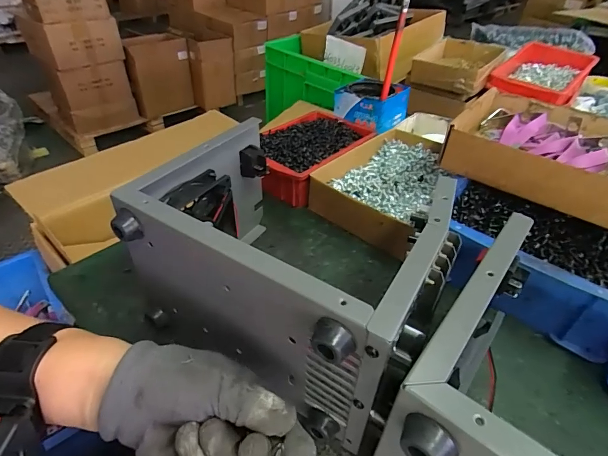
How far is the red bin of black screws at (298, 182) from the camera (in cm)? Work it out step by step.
Opposite edges: (261, 134), (375, 134)
Actual size: about 18.0 cm
Size in pixels = 375 - 261 = 114 px
Focal length: about 370 px
Depth = focal length * actual size / size in pixels = 370 * 18.0 / 114 = 58.4 cm
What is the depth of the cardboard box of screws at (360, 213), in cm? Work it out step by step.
Opposite edges: (397, 129), (362, 240)
Actual size: about 16.8 cm
Size in pixels = sqrt((397 - 362)^2 + (240 - 129)^2) = 116 px
Depth = focal length * actual size / size in pixels = 370 * 16.8 / 116 = 53.6 cm
